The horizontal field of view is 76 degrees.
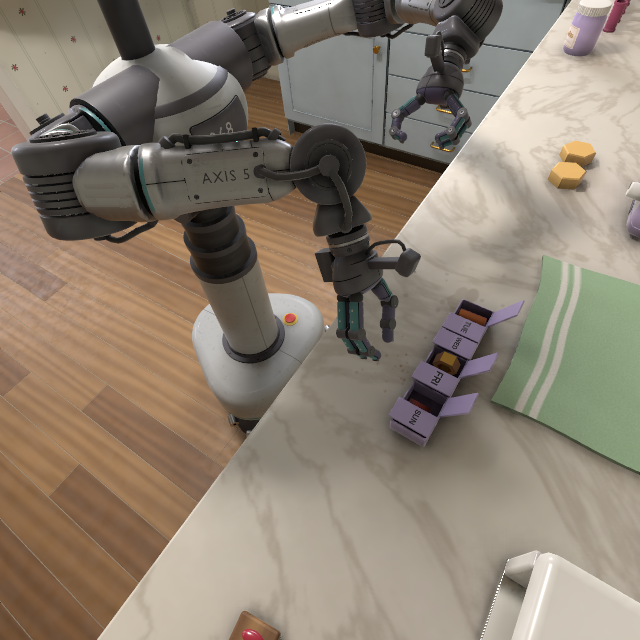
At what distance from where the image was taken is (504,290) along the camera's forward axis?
0.573 metres

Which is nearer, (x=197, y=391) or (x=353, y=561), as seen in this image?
(x=353, y=561)

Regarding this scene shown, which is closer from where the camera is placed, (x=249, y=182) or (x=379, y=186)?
(x=249, y=182)

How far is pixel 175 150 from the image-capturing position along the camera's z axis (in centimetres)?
32.3

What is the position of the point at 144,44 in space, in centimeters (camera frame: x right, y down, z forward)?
(-25.2, -39.6, 58.5)

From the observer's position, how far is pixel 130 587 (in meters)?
1.088

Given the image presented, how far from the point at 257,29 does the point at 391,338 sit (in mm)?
596

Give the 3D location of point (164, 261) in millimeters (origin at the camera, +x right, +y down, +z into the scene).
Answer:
(-687, -258, 1799)

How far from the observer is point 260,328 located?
3.551 feet

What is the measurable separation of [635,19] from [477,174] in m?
0.795

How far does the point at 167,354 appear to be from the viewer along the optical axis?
151.2 centimetres

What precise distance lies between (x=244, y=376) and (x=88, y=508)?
24.85 inches

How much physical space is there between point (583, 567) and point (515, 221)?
1.568ft

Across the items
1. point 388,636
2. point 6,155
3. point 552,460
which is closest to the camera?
point 388,636

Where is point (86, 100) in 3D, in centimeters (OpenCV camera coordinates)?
(-30.3, -28.5, 52.8)

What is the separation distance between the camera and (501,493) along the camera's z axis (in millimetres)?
422

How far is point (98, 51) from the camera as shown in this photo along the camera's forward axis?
2.333 meters

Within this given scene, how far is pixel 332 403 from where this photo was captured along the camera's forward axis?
0.493 meters

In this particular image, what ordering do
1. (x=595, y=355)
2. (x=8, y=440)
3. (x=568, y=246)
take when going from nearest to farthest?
(x=595, y=355)
(x=568, y=246)
(x=8, y=440)

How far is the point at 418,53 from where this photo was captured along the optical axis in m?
1.607

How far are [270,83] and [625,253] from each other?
2.682 metres

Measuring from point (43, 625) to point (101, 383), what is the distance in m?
0.698

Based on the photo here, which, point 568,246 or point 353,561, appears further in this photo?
point 568,246
